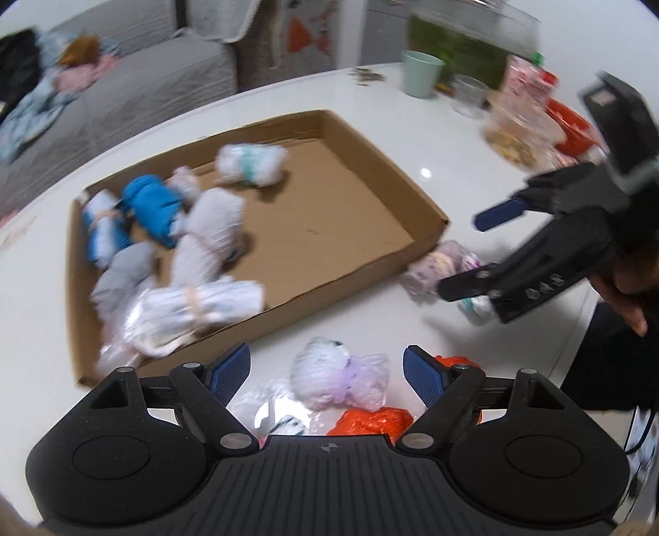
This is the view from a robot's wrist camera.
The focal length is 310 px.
Which of the two, the spot at <302, 103> or the spot at <415, 296>, is further from the camera? Answer: The spot at <302, 103>.
From this vantage point, how far off is the spot at <513, 361>? [cm] Answer: Around 23.7 centimetres.
Tell which is farther away: the spot at <239, 241> or the spot at <524, 76>. Answer: The spot at <524, 76>.
